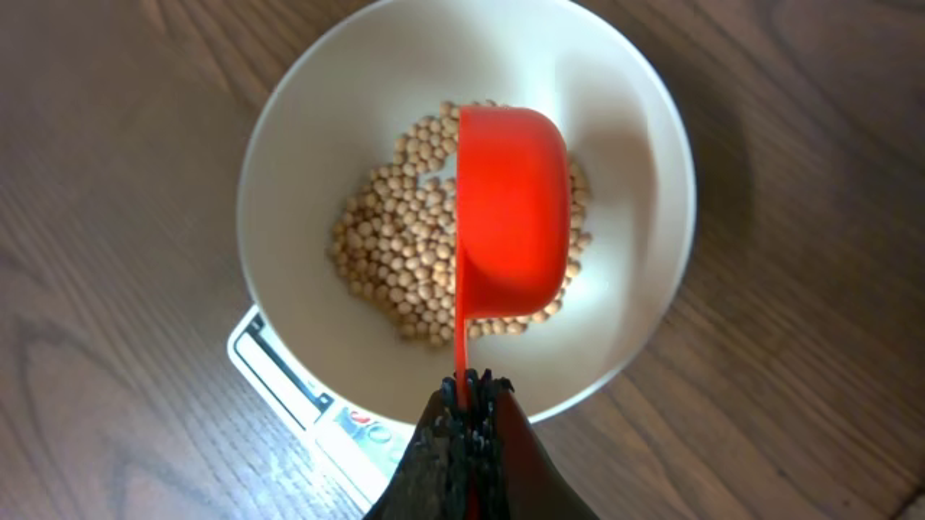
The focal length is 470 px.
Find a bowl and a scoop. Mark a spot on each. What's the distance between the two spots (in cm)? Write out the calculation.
Bowl: pixel (531, 55), depth ≈ 19.3 cm
Scoop: pixel (512, 161), depth ≈ 11.4 cm
Difference across the image ≈ 6.2 cm
Depth difference = 19.3 − 11.4 = 7.9 cm
Distance = √(difference across the image² + depth difference²) = √(6.2² + 7.9²) = 10.0 cm
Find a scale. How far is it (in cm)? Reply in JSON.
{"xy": [354, 442], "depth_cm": 25.2}
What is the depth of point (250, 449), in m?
0.278
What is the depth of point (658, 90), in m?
0.161
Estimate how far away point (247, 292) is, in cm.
29.0
